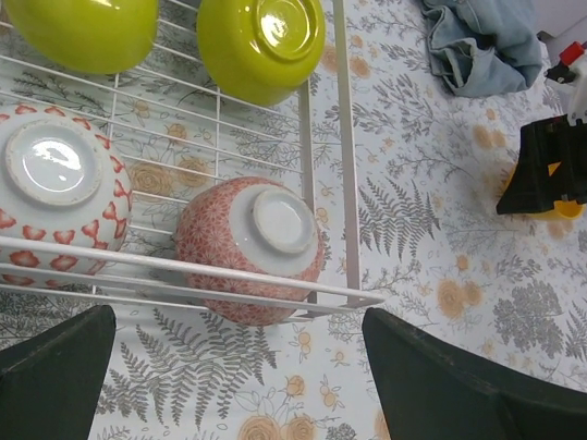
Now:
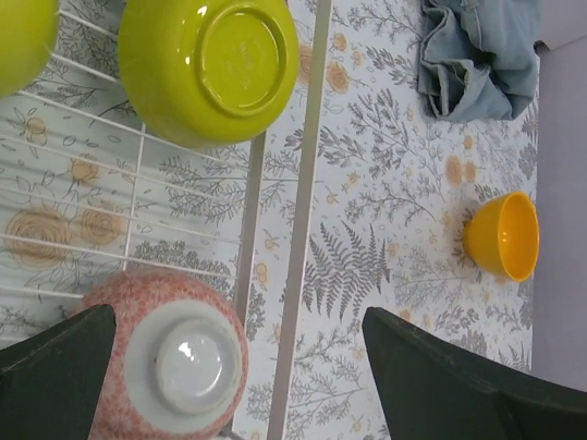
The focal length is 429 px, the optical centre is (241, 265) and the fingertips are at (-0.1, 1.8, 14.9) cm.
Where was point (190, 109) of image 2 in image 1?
[252, 60]
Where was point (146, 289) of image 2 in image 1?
[237, 181]
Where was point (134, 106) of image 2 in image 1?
[211, 75]
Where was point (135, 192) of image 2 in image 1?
[215, 147]
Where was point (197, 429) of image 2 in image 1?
[290, 273]
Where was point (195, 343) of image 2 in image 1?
[279, 206]
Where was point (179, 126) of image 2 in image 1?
[245, 82]
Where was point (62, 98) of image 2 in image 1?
[157, 87]
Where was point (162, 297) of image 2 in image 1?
[250, 182]
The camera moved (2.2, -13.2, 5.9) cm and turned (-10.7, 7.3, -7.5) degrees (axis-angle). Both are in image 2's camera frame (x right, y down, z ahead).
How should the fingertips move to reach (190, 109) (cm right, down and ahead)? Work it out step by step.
Match in image 1: (252, 60)
Lens distortion: small
Corrected for the turn = (252, 60) rotated by (10.7, -7.3, 7.5) degrees = (231, -50)
Parallax in y = -50 - 109 = -159 px
Pixels from centre = -50 - 265 = -315 px
Depth = (focal length · move down - pixels from centre · move ahead) / parallax = (429 · (-13.2) - (-315) · 5.9) / (-159) = (-5662.8 - (-1858.5)) / (-159) = -3804.3 / (-159) = 23.9 cm
Right of the camera = (x - centre x) · depth / focal length = (190 - 241) · 23.9 / 429 = -2.8 cm
Down from the camera = (y - centre y) · depth / focal length = (109 - 265) · 23.9 / 429 = -8.7 cm
Offset = (right, down, depth) - fingertips = (-2.8, -8.7, 23.9) - (-0.1, 1.8, 14.9) = (-2.7, -10.5, 9.0) cm
Between the fingers? no
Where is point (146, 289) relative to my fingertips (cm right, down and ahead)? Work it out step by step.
Match in image 1: (237, 181)
Lens distortion: small
Corrected for the turn = (237, 181) rotated by (10.7, -7.3, 7.5) degrees = (197, 89)
Parallax in y = 89 - 289 = -200 px
Pixels from centre = 89 - 265 = -176 px
Depth = (focal length · move down - pixels from centre · move ahead) / parallax = (429 · (-13.2) - (-176) · 5.9) / (-200) = (-5662.8 - (-1038.4)) / (-200) = -4624.4 / (-200) = 23.1 cm
Right of the camera = (x - centre x) · depth / focal length = (146 - 241) · 23.1 / 429 = -5.1 cm
Down from the camera = (y - centre y) · depth / focal length = (289 - 265) · 23.1 / 429 = 1.3 cm
Offset = (right, down, depth) - fingertips = (-5.1, 1.3, 23.1) - (-0.1, 1.8, 14.9) = (-5.0, -0.5, 8.2) cm
Between the fingers? no
